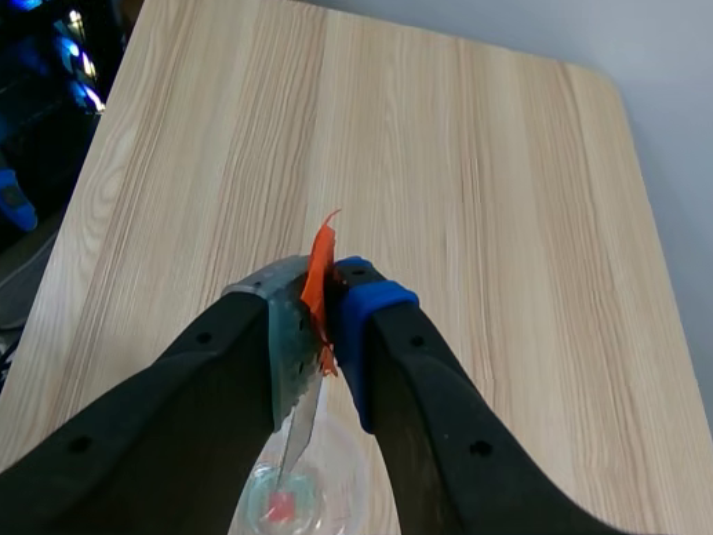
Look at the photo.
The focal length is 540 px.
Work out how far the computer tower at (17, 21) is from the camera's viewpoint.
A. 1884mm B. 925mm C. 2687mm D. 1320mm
B. 925mm
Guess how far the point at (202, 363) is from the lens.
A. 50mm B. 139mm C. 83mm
C. 83mm
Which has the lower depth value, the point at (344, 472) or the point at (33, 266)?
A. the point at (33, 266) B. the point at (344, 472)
B. the point at (344, 472)
